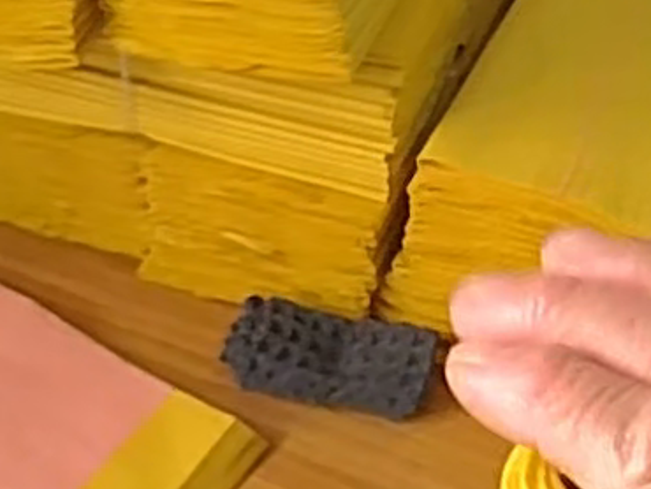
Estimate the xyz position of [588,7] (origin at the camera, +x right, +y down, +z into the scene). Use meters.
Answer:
(0.157, -0.141, 0.682)

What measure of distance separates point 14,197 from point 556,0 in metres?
0.35

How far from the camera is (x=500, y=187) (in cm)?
57.7

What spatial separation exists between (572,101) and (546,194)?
0.238 ft

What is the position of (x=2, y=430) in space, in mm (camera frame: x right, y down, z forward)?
(-163, 92, 598)

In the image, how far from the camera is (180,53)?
1.936ft

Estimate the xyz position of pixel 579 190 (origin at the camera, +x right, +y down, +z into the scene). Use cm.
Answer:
(12.4, -2.7, 56.5)

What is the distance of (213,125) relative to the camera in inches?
25.25

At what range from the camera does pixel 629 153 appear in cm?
58.8

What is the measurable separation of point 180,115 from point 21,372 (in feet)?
0.53

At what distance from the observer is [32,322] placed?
655 mm

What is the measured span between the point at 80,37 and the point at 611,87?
287 mm

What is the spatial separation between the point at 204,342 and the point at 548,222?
214mm

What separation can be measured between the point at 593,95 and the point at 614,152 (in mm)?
47

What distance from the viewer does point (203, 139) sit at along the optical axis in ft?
2.12

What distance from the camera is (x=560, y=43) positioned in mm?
651

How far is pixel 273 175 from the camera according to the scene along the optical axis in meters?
0.65

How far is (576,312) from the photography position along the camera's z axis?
0.677ft
